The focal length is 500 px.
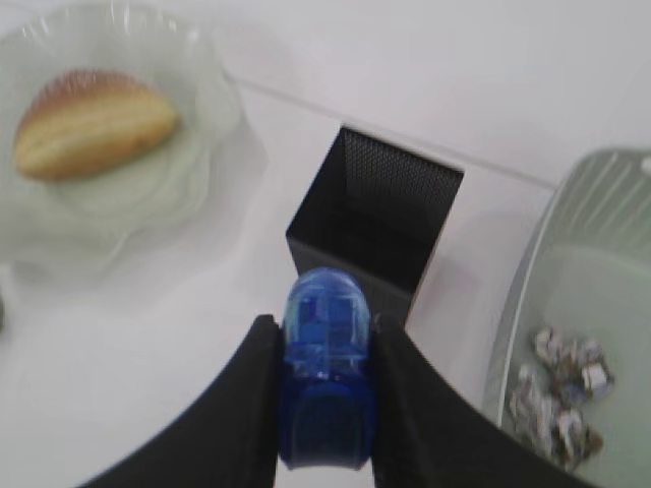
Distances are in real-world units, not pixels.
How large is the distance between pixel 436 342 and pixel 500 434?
268 mm

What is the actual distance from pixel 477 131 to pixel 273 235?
0.181m

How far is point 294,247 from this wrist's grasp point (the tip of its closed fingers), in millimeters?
159

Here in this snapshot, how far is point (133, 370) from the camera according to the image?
1.111 ft

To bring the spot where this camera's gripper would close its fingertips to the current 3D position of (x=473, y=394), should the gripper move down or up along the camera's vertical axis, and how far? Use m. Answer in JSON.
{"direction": "down", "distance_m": 0.082}

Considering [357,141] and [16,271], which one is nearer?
[357,141]

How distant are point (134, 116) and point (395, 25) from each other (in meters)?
0.235

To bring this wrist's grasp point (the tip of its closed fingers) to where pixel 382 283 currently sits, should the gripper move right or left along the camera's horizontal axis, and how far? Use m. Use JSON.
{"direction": "right", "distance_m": 0.030}

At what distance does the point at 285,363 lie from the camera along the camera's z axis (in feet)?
0.332

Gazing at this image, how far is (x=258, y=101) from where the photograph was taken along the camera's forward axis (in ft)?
1.386

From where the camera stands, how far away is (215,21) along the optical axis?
0.459 meters

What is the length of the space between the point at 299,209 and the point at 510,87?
0.240 meters

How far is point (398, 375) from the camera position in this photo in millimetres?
88

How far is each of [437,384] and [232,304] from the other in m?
0.280

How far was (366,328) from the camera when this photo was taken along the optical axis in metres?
0.104

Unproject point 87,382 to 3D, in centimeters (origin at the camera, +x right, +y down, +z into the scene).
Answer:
(-16.1, 10.6, 33.8)

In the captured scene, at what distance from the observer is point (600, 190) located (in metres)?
0.307

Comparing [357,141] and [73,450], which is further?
[73,450]

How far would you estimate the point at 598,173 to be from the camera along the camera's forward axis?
0.967ft

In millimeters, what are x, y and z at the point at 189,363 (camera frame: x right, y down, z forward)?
(-92, 93, 336)

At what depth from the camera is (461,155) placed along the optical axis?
1.278 ft

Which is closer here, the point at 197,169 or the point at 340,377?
the point at 340,377

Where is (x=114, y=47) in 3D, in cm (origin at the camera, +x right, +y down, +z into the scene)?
(-17.4, -14.6, 41.3)

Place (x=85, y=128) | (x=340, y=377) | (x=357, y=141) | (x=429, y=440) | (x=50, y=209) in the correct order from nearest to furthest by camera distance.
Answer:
(x=429, y=440)
(x=340, y=377)
(x=357, y=141)
(x=85, y=128)
(x=50, y=209)

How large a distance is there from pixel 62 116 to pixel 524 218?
33.5 cm

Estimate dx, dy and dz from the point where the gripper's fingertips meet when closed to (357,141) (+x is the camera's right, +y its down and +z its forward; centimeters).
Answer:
(1.9, -7.3, 16.6)

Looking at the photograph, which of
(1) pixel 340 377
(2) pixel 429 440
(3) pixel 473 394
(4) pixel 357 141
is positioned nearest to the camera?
(2) pixel 429 440
